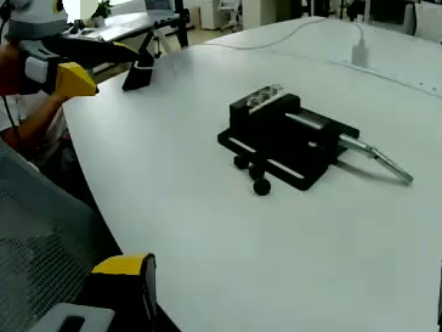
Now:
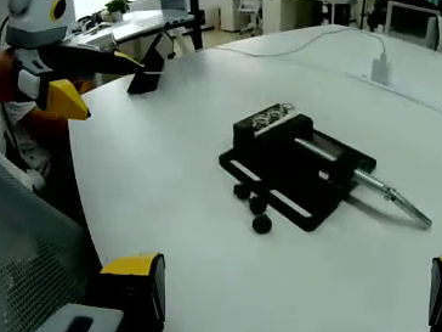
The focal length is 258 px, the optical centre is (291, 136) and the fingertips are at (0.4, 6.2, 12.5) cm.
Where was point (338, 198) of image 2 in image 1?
[327, 163]
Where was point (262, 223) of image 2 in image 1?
[261, 186]
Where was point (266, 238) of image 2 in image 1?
[265, 199]
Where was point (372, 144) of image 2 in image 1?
[355, 118]
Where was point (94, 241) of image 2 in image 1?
[104, 218]
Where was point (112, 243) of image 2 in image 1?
[121, 220]
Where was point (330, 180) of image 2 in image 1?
[319, 146]
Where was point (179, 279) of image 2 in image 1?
[181, 251]
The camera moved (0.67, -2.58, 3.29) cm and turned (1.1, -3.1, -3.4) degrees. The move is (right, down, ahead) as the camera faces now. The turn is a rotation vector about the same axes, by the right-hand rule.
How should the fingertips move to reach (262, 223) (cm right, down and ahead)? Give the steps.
In image 1: (261, 186)
Lens distortion: too large to triangulate
Estimated depth: about 22.8 cm
Right of the camera: about -2.6 cm
Down from the camera: about 8.0 cm
From the fingertips = (right, down, depth) - fingertips = (-2.6, 8.0, 22.8) - (0.4, 6.2, 12.5) = (-3.0, 1.8, 10.3) cm
Between the fingers? no
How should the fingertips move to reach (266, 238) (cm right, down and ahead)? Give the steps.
In image 1: (265, 199)
Lens distortion: too large to triangulate
Estimated depth: about 22.6 cm
Right of the camera: about -2.3 cm
Down from the camera: about 9.5 cm
From the fingertips = (right, down, depth) - fingertips = (-2.3, 9.5, 22.6) - (0.4, 6.2, 12.5) = (-2.7, 3.3, 10.1) cm
Between the fingers? no
